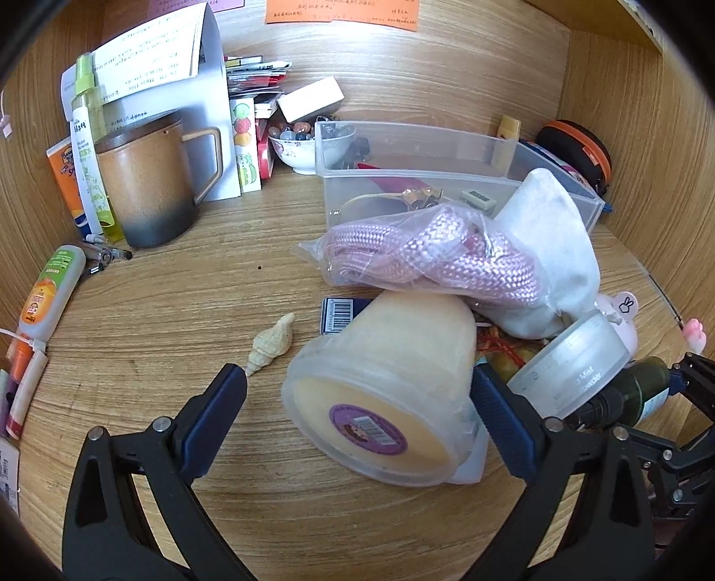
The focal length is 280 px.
what depth is the spot at pixel (331, 436) at
a) 4.8 cm
b) 9.2 cm
Answer:
b
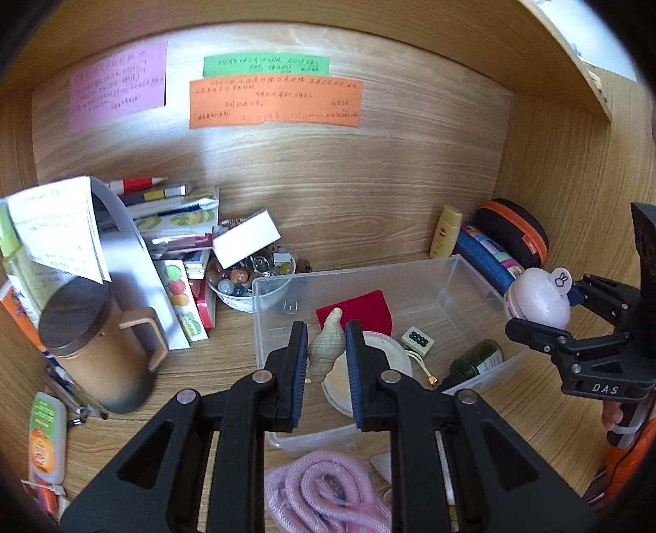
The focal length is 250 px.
what depth is the spot at pixel (172, 374) at
a) 4.9 cm
b) 21.2 cm
c) 10.2 cm
d) 2.4 cm
Answer:
b
